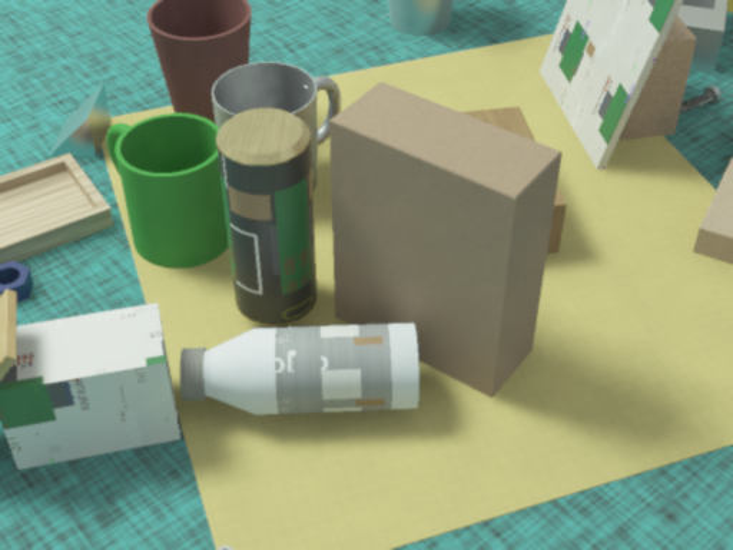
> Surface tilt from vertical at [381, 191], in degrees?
0 deg.
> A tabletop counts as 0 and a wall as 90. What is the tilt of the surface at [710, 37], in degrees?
90 deg.
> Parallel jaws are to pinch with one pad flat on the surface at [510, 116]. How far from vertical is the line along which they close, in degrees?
0 deg.
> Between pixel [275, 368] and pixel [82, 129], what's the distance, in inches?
11.9 inches.
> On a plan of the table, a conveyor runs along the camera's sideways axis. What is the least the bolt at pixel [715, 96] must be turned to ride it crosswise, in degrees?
58 deg.
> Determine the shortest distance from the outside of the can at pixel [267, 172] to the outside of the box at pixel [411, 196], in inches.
0.6 inches.
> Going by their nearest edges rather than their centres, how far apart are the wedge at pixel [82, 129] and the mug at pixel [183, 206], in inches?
2.0 inches.
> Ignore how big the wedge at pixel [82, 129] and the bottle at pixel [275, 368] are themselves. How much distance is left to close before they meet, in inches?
9.8 inches.
